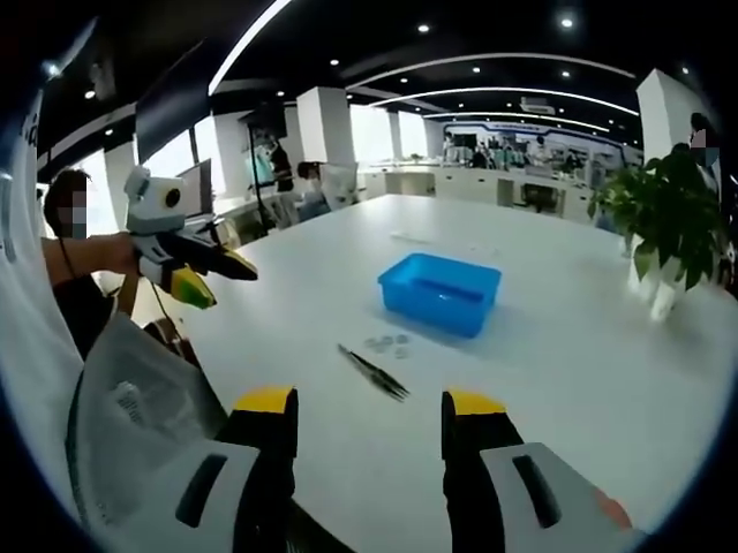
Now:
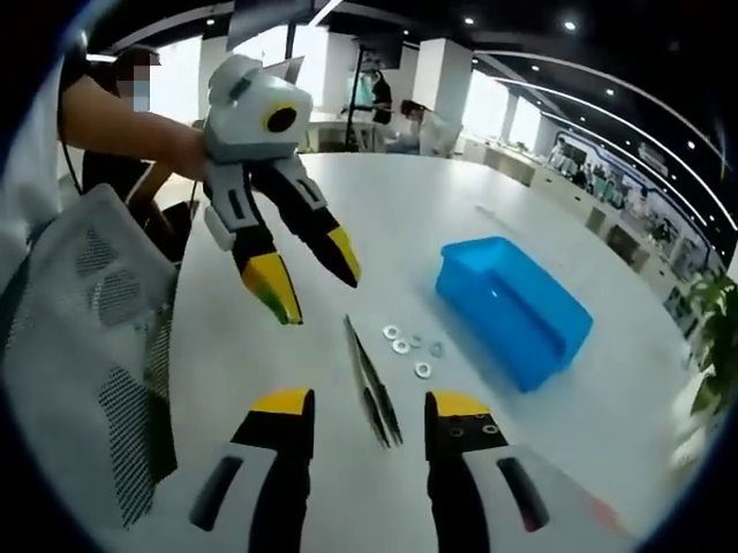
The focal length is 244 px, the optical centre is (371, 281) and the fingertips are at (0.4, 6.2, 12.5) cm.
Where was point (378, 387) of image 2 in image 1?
[378, 371]
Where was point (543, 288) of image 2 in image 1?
[457, 271]
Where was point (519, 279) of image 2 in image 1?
[438, 274]
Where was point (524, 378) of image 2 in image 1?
[468, 330]
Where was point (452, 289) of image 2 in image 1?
[396, 302]
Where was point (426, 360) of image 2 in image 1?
[398, 347]
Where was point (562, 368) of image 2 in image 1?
[488, 310]
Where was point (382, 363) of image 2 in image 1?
[373, 359]
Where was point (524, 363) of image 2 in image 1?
[464, 322]
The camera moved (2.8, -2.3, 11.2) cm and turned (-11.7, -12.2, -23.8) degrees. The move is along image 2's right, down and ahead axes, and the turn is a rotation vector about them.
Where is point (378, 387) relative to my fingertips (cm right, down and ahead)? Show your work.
Match in image 1: (378, 371)
Lens distortion: small
Corrected for the turn = (378, 371) rotated by (11.7, 12.2, 23.8) degrees = (402, 326)
Parallax in y = 326 - 387 = -61 px
Pixels from centre = 326 - 281 = 45 px
Depth = (focal length * move down - pixels from centre * move ahead) / parallax = (244 * (-2.3) - 45 * 11.2) / (-61) = (-561.2 - 504) / (-61) = -1065.2 / (-61) = 17.5 cm
Right of the camera: about 0.5 cm
Down from the camera: about 8.2 cm
From the fingertips = (right, down, depth) - fingertips = (0.5, 8.2, 17.5) - (0.4, 6.2, 12.5) = (0.1, 2.0, 5.0) cm
Between the fingers? no
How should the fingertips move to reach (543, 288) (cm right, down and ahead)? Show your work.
Match in image 1: (457, 271)
Lens distortion: significant, but it mostly cancels in the depth
Corrected for the turn = (457, 271) rotated by (11.7, 12.2, 23.8) degrees = (529, 270)
Parallax in y = 270 - 288 = -18 px
Pixels from centre = 270 - 281 = -11 px
Depth = (focal length * move down - pixels from centre * move ahead) / parallax = (244 * (-2.3) - (-11) * 11.2) / (-18) = (-561.2 - (-123.2)) / (-18) = -438 / (-18) = 24.3 cm
Right of the camera: about 21.0 cm
Down from the camera: about 0.9 cm
From the fingertips = (right, down, depth) - fingertips = (21.0, 0.9, 24.3) - (0.4, 6.2, 12.5) = (20.6, -5.3, 11.8) cm
Between the fingers? no
